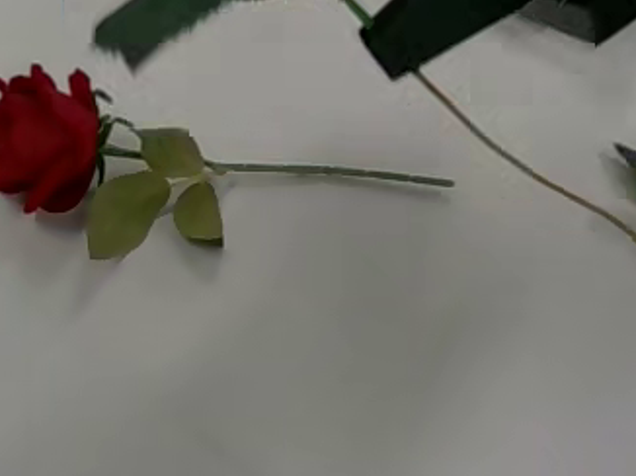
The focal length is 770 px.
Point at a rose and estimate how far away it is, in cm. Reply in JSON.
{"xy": [39, 133], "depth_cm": 42.1}
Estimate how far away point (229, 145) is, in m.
0.525
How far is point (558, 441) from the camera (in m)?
0.437
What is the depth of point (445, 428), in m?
0.427
